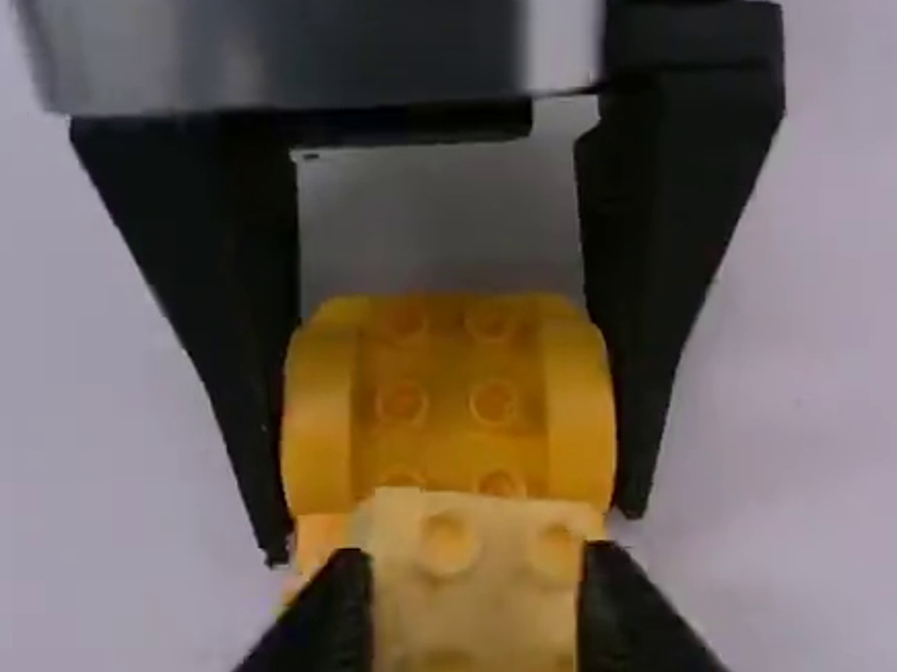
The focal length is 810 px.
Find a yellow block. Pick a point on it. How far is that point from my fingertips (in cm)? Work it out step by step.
Where the fingertips would meet: pixel (482, 590), depth ≈ 9.5 cm
Yellow block: pixel (436, 392), depth ≈ 14.2 cm
Forward = object depth - fingertip depth = 14.2 - 9.5 = 4.7 cm
Right of the fingertips ≈ -0.8 cm
Down from the fingertips ≈ -1.8 cm
Distance = √(forward² + right² + down²) = √(4.7² + (-0.8)² + (-1.8)²) = 5.1 cm
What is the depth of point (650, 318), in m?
0.128
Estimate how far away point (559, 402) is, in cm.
13.3
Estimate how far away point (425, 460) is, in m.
0.137
